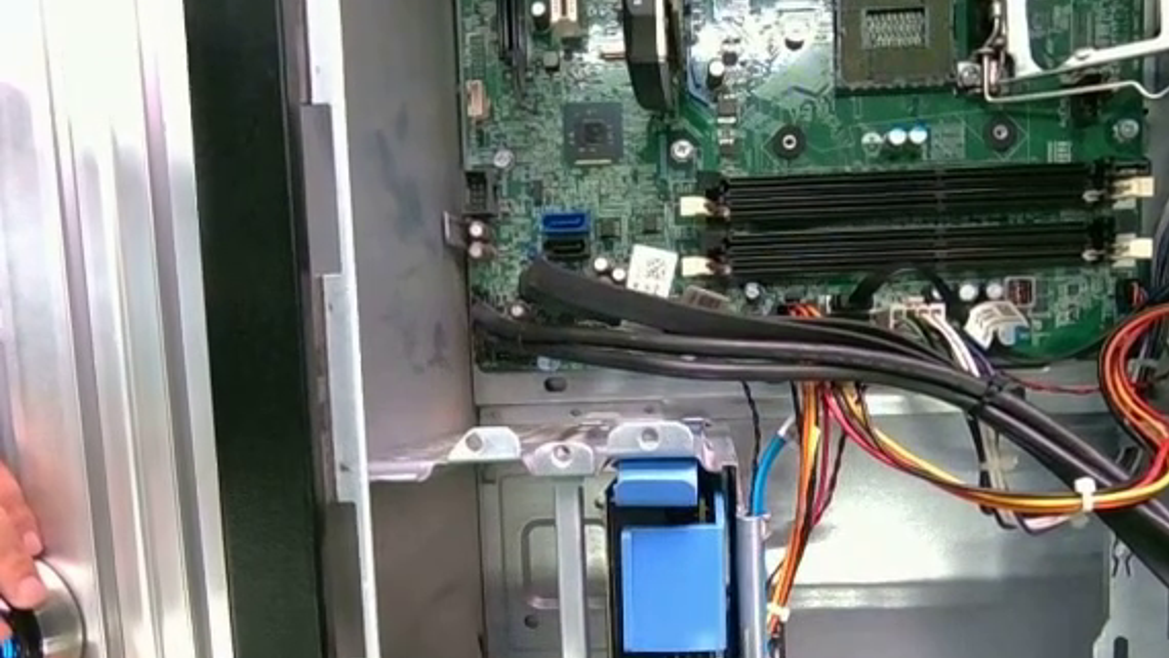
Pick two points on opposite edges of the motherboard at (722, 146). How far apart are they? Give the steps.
Actual span ~ 24.4 cm
Edges: (464, 146), (1143, 146)
Apparent span = 1143 - 464 = 679 px
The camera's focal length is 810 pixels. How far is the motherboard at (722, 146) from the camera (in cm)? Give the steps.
Depth = focal length * actual span / apparent span = 810 * 24.4 / 679 = 29.1 cm
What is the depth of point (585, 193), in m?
0.299
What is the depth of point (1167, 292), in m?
0.274
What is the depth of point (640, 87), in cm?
25.0
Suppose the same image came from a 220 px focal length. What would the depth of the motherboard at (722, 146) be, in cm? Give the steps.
Depth = focal length * actual span / apparent span = 220 * 24.4 / 679 = 7.9 cm
